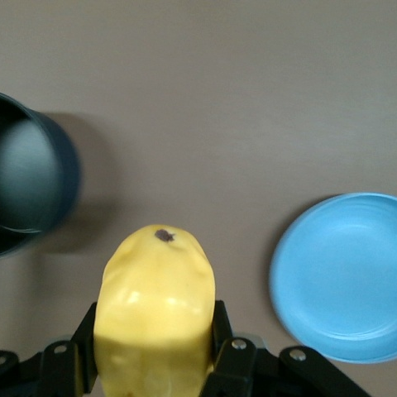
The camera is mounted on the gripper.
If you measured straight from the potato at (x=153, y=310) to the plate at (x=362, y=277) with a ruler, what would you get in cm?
34.7 centimeters
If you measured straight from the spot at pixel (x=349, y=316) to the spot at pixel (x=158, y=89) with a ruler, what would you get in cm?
34.8 centimeters
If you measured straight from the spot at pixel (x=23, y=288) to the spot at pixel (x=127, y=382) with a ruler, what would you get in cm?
34.5 centimeters
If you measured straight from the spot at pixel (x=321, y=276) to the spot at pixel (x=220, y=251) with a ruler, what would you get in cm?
12.2 centimeters
